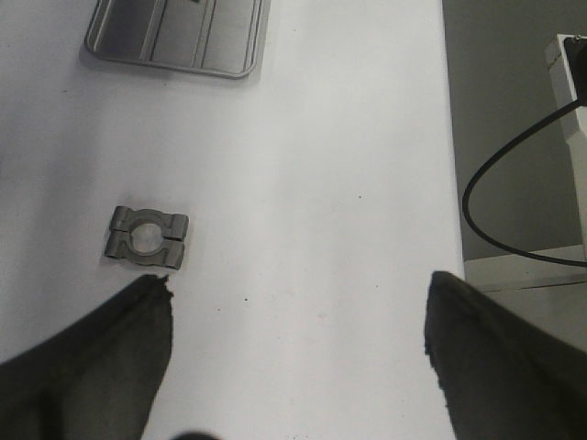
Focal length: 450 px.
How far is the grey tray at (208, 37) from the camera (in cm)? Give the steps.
Real size ≈ 14.9 cm
Edges: (85, 39), (260, 39)
Size in the image = 260 − 85 = 175 px
Distance from the camera = focal length × real size / size in the image = 450 × 14.9 / 175 = 38.3 cm
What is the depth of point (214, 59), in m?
0.397
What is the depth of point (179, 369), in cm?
29.9
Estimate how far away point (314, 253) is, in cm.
34.1
